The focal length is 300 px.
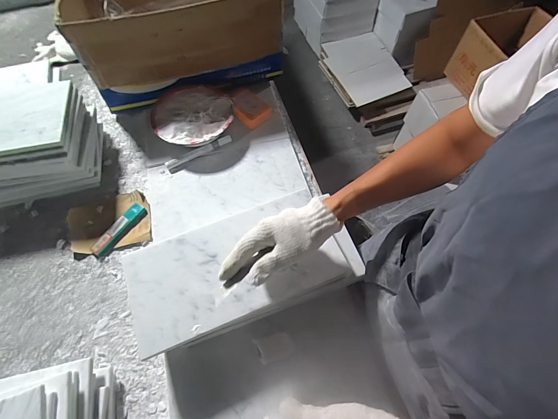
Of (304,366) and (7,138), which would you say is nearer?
(304,366)

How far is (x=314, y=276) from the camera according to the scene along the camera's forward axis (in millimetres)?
434

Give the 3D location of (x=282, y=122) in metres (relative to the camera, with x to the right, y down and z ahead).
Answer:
(0.007, -0.194, 0.671)

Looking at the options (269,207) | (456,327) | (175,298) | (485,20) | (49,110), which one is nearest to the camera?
(456,327)

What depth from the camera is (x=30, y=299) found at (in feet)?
1.676

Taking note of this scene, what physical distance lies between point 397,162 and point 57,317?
0.578 metres

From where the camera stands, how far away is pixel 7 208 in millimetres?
604

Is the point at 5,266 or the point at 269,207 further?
the point at 5,266

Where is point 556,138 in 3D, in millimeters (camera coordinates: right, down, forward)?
(157, -40, 170)

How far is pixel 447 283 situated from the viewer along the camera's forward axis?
0.763 feet

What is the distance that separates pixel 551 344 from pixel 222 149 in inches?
22.76

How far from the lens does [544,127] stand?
176mm

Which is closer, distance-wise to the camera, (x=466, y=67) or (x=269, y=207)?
(x=269, y=207)

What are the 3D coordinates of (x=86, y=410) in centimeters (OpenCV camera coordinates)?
(-24.8, 26.0, 38.8)

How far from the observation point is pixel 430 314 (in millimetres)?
270

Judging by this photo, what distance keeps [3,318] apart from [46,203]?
0.217 m

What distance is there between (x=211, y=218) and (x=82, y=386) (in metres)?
0.302

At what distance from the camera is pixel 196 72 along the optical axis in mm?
654

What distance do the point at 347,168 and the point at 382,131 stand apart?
0.308 m

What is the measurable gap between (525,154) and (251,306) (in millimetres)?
340

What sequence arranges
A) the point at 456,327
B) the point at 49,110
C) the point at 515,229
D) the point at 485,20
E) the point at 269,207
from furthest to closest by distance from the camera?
the point at 485,20 → the point at 49,110 → the point at 269,207 → the point at 456,327 → the point at 515,229

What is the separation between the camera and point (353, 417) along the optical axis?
324mm

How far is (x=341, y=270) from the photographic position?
1.443ft
